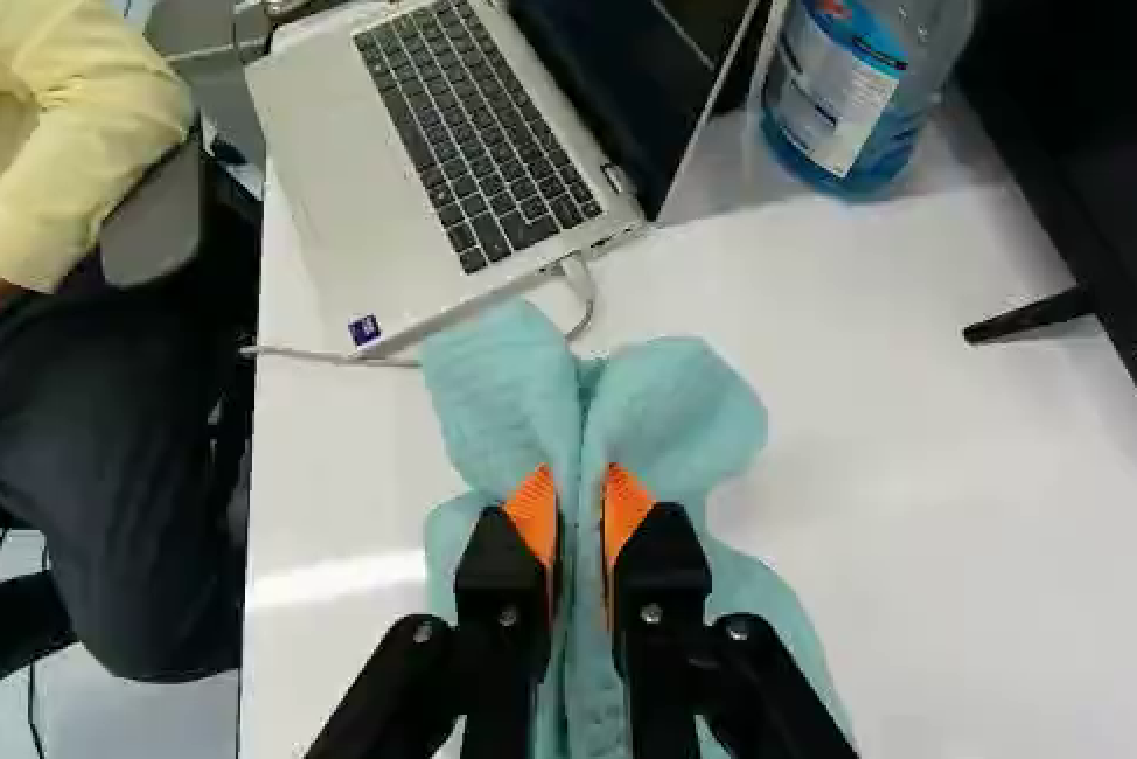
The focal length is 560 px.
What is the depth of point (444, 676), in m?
0.118
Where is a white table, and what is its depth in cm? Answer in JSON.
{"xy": [951, 580], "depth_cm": 28.5}
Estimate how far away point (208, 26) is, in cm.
121.0
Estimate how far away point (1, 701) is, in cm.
107.1
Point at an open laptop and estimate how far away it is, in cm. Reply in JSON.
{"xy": [325, 159], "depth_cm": 42.4}
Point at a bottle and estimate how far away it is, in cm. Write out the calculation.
Pixel: (862, 61)
Edge pixels: (787, 20), (939, 91)
Size in pixels = √((939 − 787)² + (91 − 20)²) = 168 px
Physical size ≈ 9.7 cm
Depth = focal length × physical size ÷ size in pixels = 560 × 9.7 ÷ 168 = 32.3 cm
